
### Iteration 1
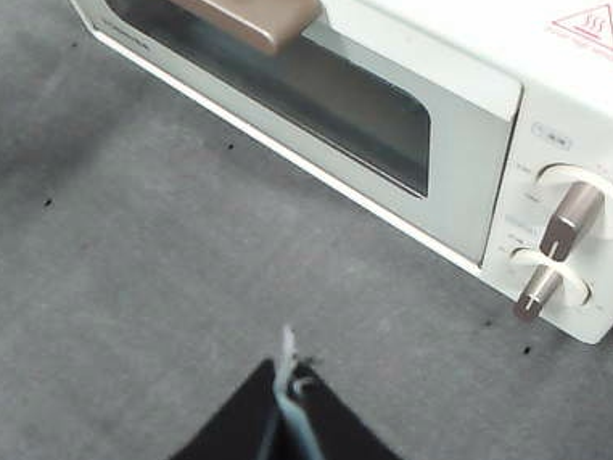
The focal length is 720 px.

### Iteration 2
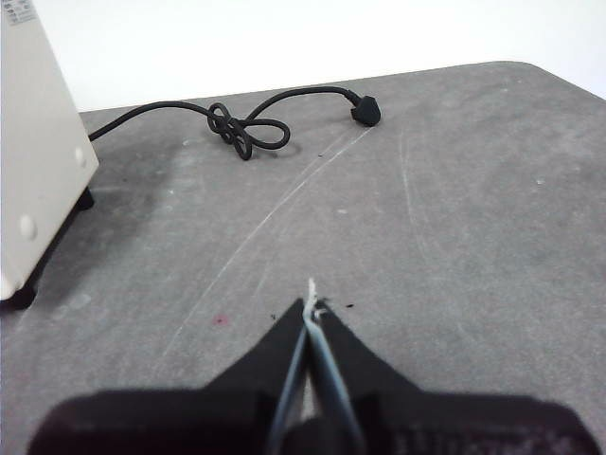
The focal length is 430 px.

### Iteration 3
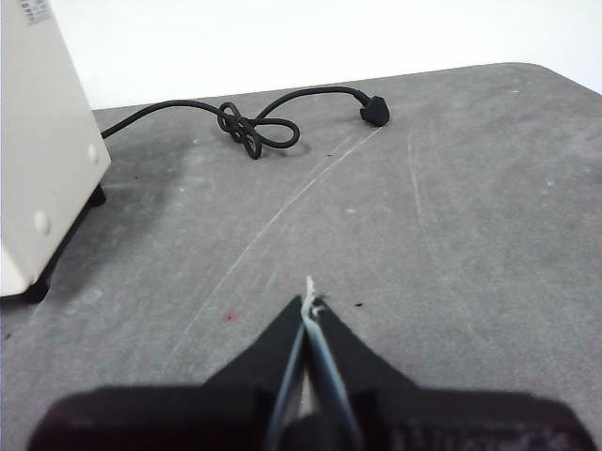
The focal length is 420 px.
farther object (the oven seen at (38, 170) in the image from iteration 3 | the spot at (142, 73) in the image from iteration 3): the spot at (142, 73) in the image from iteration 3
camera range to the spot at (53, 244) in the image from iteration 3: 318 millimetres
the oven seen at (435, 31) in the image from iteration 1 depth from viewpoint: 235 millimetres
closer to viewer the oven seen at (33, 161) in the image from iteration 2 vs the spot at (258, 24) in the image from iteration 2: the oven seen at (33, 161) in the image from iteration 2
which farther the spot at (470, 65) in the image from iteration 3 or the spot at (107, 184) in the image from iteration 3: the spot at (470, 65) in the image from iteration 3
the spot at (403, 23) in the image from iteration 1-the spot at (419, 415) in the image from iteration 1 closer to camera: the spot at (403, 23) in the image from iteration 1
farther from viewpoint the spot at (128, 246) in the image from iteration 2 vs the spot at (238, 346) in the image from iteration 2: the spot at (128, 246) in the image from iteration 2
